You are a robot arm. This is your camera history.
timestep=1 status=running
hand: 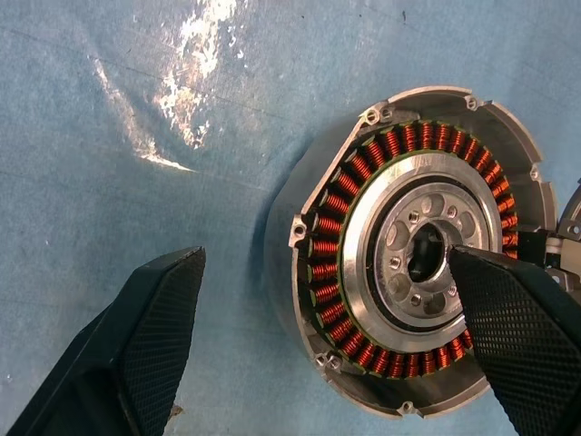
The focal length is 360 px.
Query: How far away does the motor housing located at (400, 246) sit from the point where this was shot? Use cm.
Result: approximately 11.9 centimeters
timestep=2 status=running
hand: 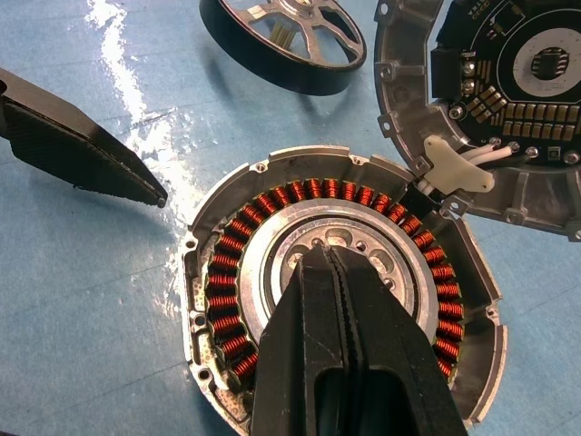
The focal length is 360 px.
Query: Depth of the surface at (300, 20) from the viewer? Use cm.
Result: approximately 17.2 centimeters
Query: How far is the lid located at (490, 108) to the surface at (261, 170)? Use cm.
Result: approximately 7.2 centimeters
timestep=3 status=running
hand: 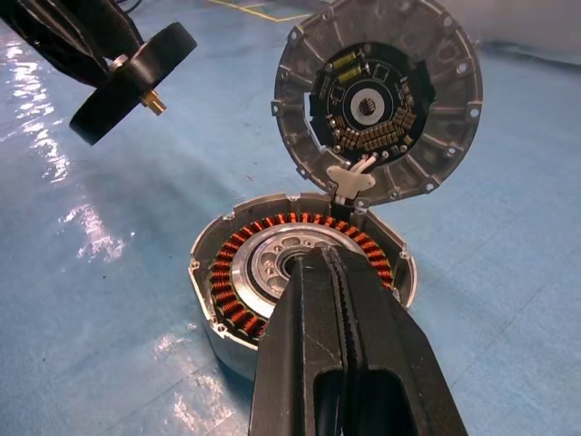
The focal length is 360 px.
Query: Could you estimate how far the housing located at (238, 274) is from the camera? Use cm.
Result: approximately 15.5 centimeters
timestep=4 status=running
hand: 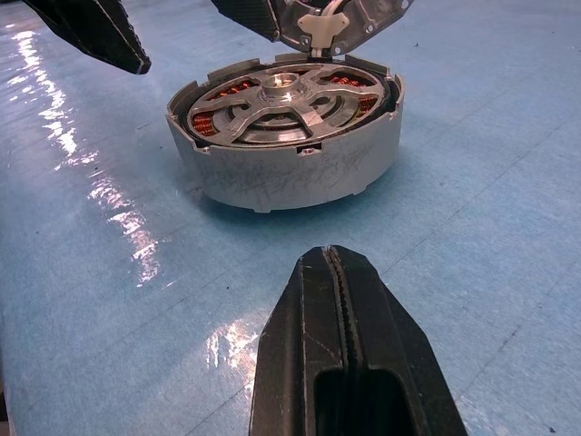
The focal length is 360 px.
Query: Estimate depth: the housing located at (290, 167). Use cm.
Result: approximately 13.1 centimeters
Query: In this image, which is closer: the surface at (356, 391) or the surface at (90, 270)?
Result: the surface at (356, 391)
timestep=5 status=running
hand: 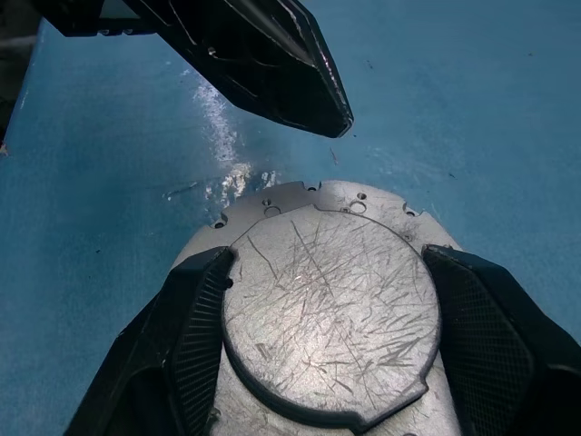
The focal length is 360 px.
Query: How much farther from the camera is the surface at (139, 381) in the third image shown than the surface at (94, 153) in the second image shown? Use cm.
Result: 3.8 centimeters
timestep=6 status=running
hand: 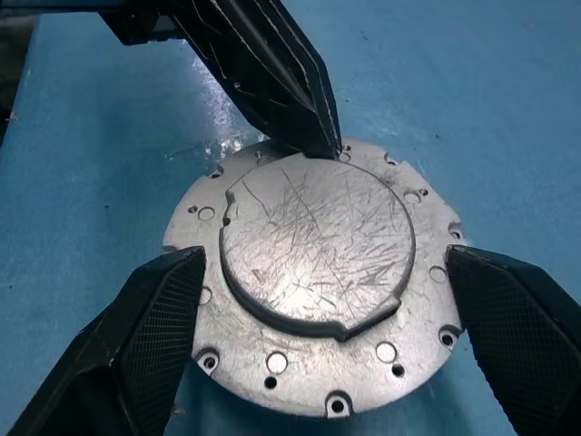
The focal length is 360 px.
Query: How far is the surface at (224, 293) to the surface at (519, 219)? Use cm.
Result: approximately 14.6 centimeters
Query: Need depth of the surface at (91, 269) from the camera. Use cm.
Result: approximately 14.7 centimeters
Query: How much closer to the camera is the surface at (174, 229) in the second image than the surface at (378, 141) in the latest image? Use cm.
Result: 4.6 centimeters
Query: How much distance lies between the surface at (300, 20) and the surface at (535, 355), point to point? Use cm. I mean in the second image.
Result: approximately 17.9 centimeters
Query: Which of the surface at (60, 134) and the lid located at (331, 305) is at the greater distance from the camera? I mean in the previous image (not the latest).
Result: the surface at (60, 134)
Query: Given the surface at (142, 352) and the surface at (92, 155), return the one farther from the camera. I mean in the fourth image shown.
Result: the surface at (92, 155)
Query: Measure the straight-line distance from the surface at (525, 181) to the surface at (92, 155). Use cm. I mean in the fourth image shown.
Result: approximately 23.7 centimeters
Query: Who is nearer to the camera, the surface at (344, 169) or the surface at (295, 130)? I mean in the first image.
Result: the surface at (344, 169)
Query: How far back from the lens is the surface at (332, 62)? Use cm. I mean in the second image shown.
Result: approximately 20.4 centimeters
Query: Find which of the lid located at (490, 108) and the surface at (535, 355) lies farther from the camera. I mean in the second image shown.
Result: the surface at (535, 355)
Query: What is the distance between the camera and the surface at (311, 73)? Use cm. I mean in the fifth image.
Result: approximately 8.7 centimeters
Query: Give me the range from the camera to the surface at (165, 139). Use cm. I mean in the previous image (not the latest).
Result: approximately 20.0 centimeters
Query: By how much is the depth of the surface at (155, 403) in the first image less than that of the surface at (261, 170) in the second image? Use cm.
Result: 5.2 centimeters
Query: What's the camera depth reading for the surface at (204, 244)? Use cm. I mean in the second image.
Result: approximately 11.3 centimeters
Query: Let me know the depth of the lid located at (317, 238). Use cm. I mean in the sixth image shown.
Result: approximately 10.1 centimeters
